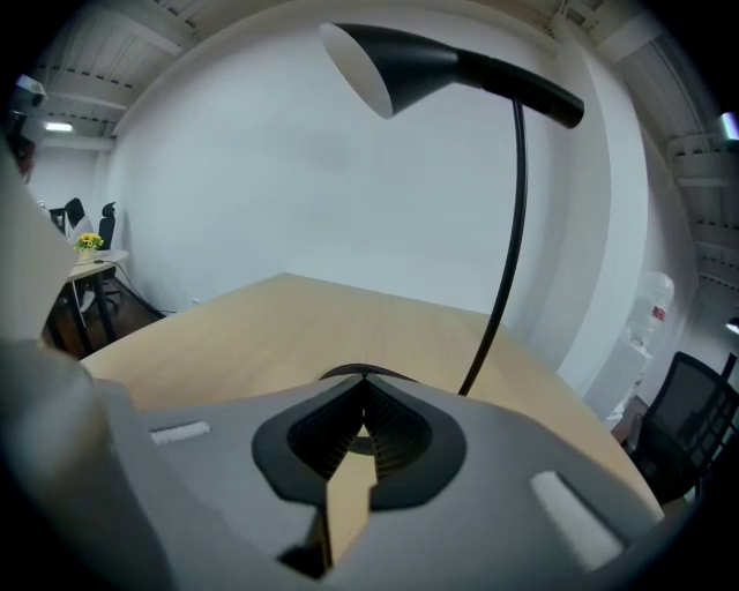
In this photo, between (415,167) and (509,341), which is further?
(415,167)

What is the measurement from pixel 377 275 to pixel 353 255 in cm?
12.3

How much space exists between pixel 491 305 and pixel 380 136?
832 millimetres

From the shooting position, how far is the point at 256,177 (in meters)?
0.64

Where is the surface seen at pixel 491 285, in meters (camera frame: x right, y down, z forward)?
(0.512, -0.025, 0.652)

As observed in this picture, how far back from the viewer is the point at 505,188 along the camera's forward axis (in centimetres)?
53.1

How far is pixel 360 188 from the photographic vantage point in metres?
0.62

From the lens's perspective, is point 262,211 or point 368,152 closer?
point 368,152

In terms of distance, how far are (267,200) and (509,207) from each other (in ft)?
3.40

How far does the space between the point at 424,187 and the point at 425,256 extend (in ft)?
0.87

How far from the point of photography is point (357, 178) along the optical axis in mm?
605

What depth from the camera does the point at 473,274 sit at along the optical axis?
0.65 metres

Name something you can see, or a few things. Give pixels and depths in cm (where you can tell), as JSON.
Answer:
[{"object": "shade", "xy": [398, 64]}, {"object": "pole", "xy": [516, 233], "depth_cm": 11.0}, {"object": "base ring", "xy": [363, 368]}]

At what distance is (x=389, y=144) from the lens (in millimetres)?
550

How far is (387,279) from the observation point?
27.74 inches

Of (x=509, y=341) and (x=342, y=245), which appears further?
(x=342, y=245)

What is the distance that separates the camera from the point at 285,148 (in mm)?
592

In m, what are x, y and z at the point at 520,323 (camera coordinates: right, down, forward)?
(0.718, 0.154, 0.679)
